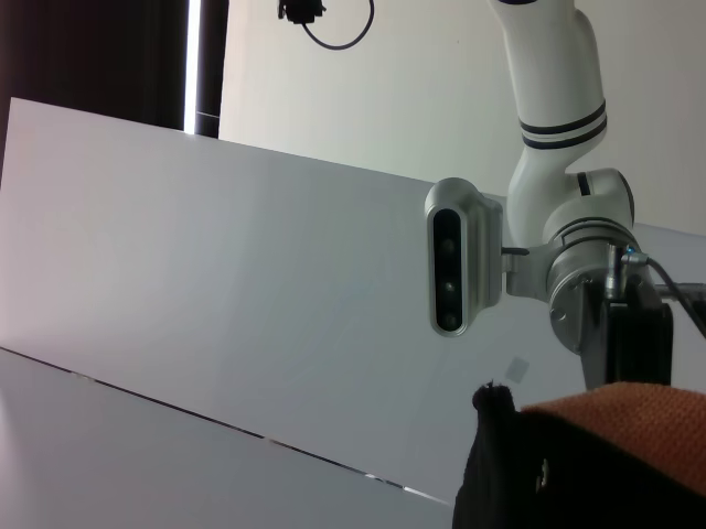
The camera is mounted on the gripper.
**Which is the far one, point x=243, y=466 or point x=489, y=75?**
Point x=489, y=75.

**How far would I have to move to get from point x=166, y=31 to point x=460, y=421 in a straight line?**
Close to 245.2 cm.

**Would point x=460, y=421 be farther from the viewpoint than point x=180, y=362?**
Nope

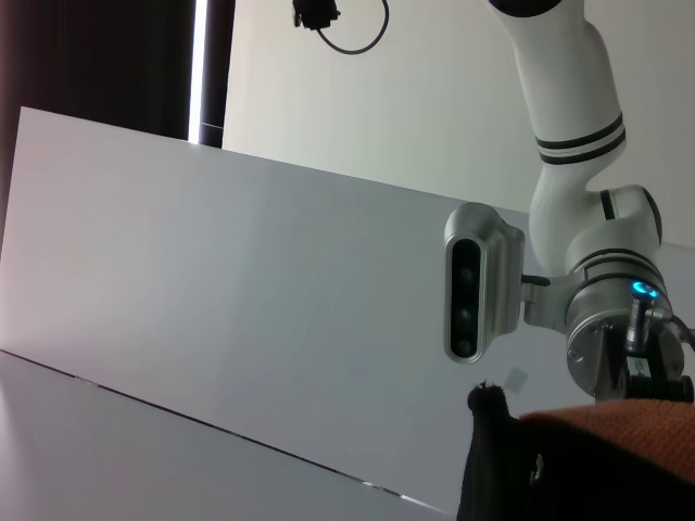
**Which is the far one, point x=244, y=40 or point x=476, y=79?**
Point x=244, y=40.

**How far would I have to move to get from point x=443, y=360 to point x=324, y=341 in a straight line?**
Close to 15.0 cm.

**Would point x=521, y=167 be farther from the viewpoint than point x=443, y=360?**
Yep

